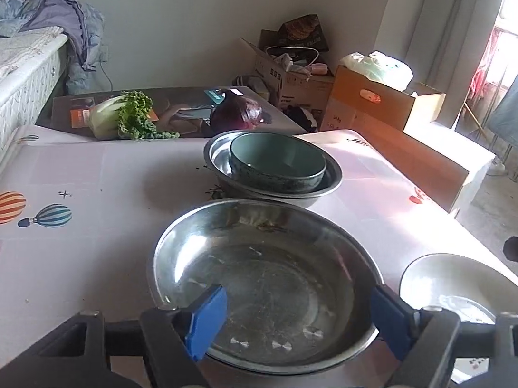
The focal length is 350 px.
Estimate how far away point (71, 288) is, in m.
0.253
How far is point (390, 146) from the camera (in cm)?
110.0
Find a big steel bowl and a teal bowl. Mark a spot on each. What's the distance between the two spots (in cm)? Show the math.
Big steel bowl: at (299, 279), depth ≈ 32.5 cm
Teal bowl: at (296, 162), depth ≈ 43.5 cm
Offset across the image ≈ 12.4 cm
Depth offset = 43.5 − 32.5 = 11.0 cm
Total distance = √(offset across the image² + depth offset²) = √(12.4² + 11.0²) = 16.6 cm
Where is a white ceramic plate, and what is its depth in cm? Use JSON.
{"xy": [460, 284], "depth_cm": 35.9}
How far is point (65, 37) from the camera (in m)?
1.008
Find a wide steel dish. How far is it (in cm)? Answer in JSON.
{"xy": [217, 149], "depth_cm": 42.8}
